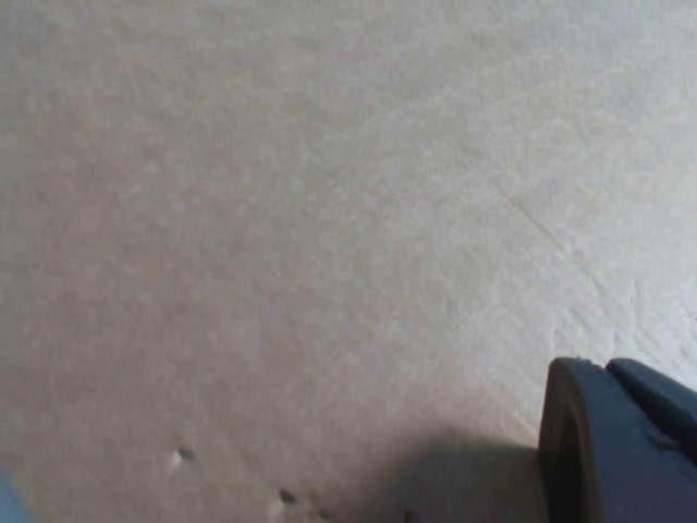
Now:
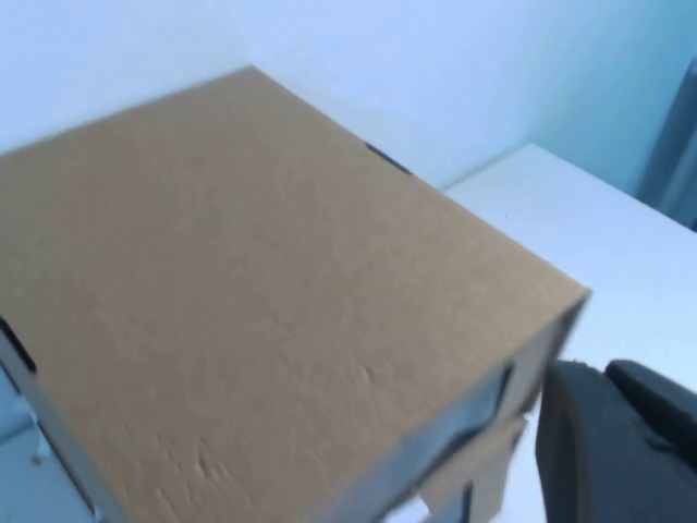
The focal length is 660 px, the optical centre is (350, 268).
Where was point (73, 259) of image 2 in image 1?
out of view
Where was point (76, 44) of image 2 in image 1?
out of view
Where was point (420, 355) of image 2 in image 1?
out of view
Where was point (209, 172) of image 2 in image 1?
out of view
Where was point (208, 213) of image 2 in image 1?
out of view
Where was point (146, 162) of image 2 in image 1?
out of view
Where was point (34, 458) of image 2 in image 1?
out of view
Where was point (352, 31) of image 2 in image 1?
out of view
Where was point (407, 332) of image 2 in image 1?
out of view
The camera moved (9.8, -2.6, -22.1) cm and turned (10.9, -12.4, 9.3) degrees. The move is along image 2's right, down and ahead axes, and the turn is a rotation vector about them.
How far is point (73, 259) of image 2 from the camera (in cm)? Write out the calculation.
Match in image 1: out of view, so can't triangulate
Depth: about 40.5 cm
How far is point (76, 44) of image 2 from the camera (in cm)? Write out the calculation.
Match in image 1: out of view, so can't triangulate
Depth: about 49.5 cm
